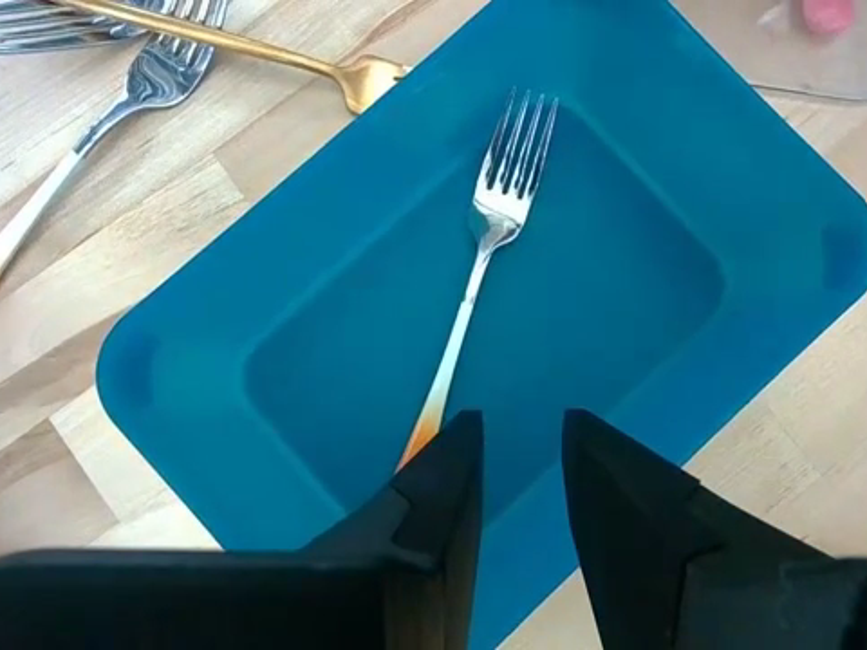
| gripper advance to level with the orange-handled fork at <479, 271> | 4.5 inches |
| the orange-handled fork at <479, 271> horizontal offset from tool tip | Left: 0.2 inches |
